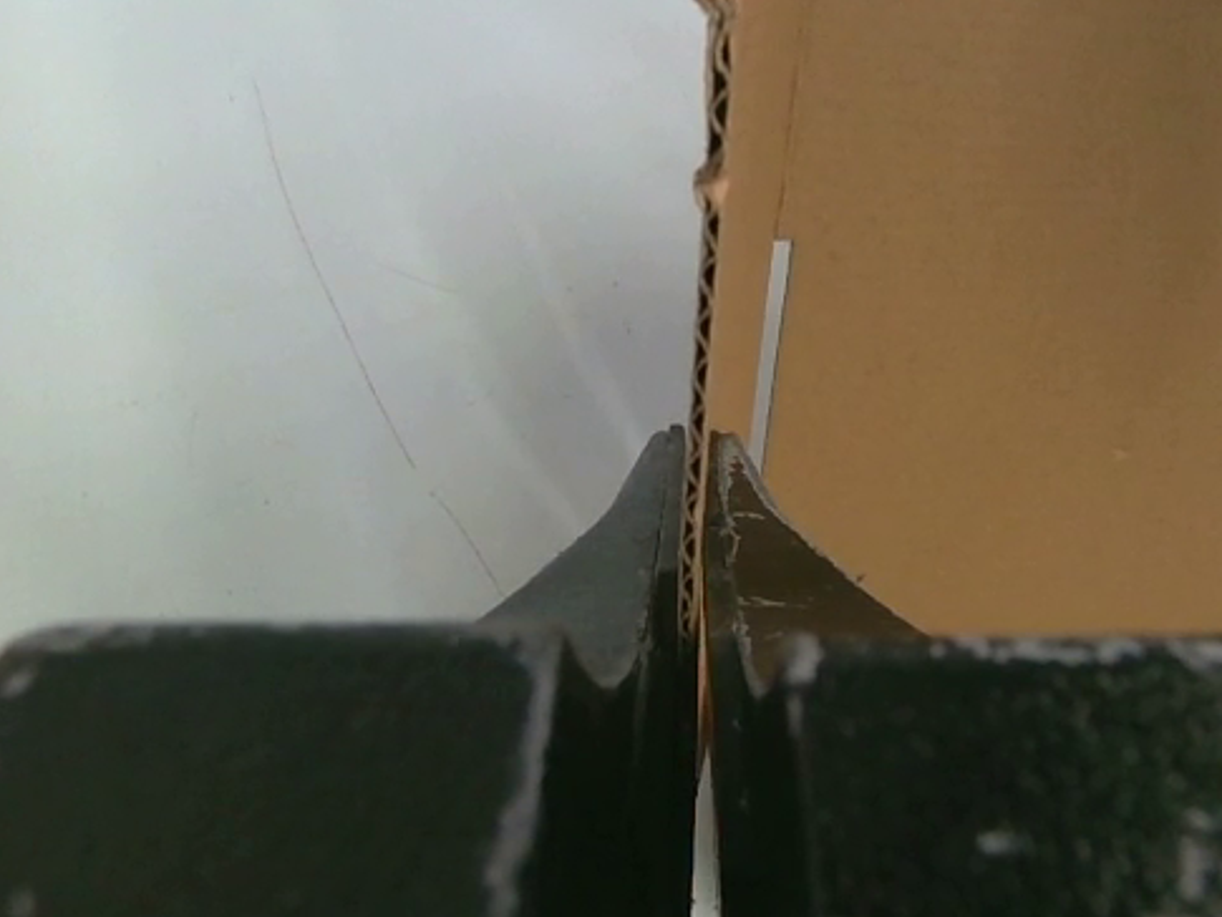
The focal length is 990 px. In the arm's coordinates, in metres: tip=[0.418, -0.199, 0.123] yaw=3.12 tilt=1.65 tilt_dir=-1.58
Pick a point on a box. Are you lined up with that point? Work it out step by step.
Box: at (1109, 39)
Going straight down, the gripper lands at: (614, 757)
Gap right in the image ≈ 0.078 m
Gap up in the image ≈ 0.087 m
Image right, in the arm's axes = (cos(yaw), sin(yaw)) = (cos(3.12), sin(3.12)) = (-1.000, 0.022)
Image up, in the arm's axes = (-sin(yaw), cos(yaw)) = (-0.022, -1.000)
Move = gap right * image right + gap up * image up = 0.078 * (-1.000, 0.022) + 0.087 * (-0.022, -1.000) = (-0.080, -0.085) m
New position = tip + move = (0.418, -0.199) + (-0.080, -0.085) = (0.338, -0.284) m
Length of the move = sqrt((-0.080)^2 + (-0.085)^2) = 0.117 m
Lined up (within 0.02 m)? 0.117 >= 0.02, so no
